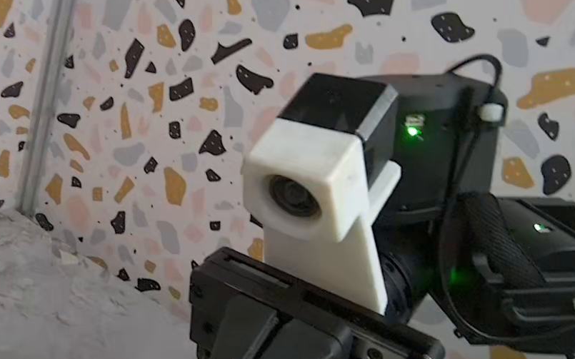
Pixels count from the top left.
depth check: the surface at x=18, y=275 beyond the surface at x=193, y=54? No
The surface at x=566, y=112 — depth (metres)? 0.681m
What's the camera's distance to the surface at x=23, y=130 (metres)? 0.778m
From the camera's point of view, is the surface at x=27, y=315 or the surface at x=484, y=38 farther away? The surface at x=484, y=38
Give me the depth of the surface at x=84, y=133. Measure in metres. 0.803m
